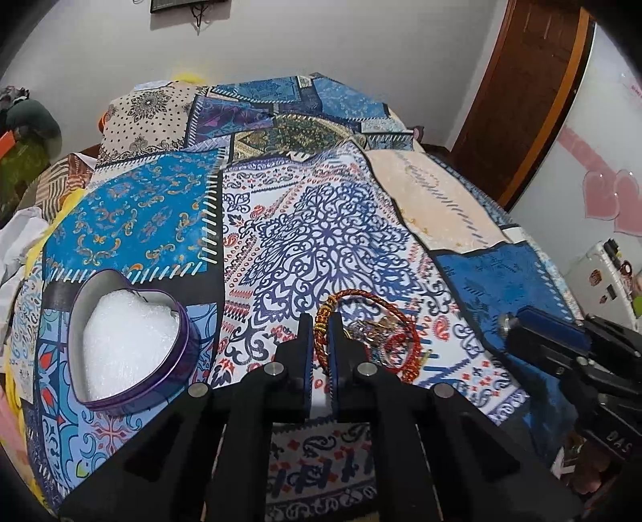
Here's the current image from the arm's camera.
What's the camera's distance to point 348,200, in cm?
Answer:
It's 19.0 cm away.
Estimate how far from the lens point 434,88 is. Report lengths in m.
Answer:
Estimated at 1.402 m.
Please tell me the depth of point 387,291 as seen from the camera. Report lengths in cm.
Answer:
Its depth is about 15.2 cm.
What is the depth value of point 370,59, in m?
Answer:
Roughly 1.134 m from the viewpoint.
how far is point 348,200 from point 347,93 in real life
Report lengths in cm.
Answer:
About 60.4 cm.
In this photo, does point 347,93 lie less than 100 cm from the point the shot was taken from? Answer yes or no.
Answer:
yes
